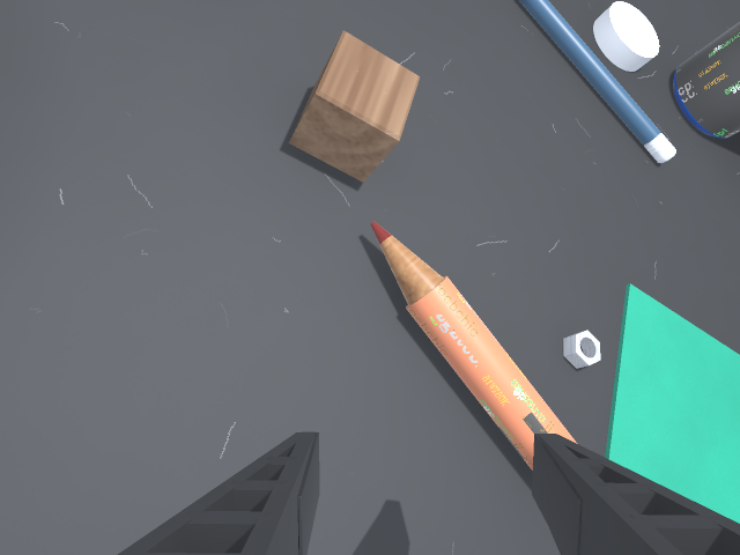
- I need to know: is the tile @ (676, 406) nearer the camera than the cap @ (626, 36) is? Answer in JSON.
- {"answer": true}
- How far back from the lens is the nut @ (586, 347)? Answer in mm. Answer in JSON.
- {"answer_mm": 215}
- What is the distance between the camera and the block @ (356, 109)? Answer in mm. Answer in JSON.
- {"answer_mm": 168}
- Quick one: depth of the surface at (296, 59)? Answer in mm. Answer in JSON.
- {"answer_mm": 204}
- Compute the depth of the marker @ (471, 349) in camera coordinates. Answer in mm. Answer in JSON.
- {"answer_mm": 174}
